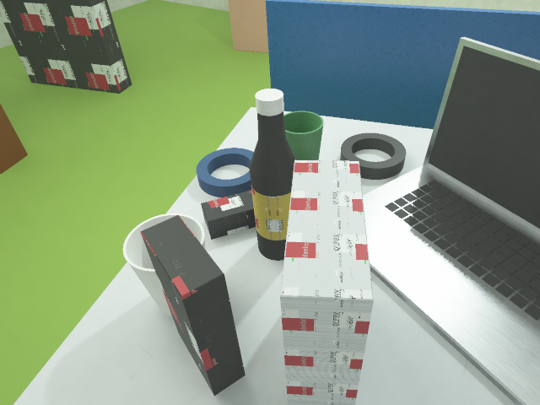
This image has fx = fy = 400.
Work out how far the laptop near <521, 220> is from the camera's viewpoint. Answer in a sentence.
The scene depth at the laptop near <521, 220> is 56.3 centimetres.

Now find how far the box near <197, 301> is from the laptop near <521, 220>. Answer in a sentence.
The estimated distance from the box near <197, 301> to the laptop near <521, 220> is 48.4 centimetres.

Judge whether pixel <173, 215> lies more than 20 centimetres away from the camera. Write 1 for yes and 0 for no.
1

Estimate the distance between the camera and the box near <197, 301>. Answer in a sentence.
The depth of the box near <197, 301> is 32.5 centimetres.

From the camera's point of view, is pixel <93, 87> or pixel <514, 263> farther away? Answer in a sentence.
When pixel <514, 263> and pixel <93, 87> are compared by camera distance, the farther is pixel <93, 87>.

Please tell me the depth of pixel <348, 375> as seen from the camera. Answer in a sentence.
The distance from the camera to pixel <348, 375> is 32.8 centimetres.

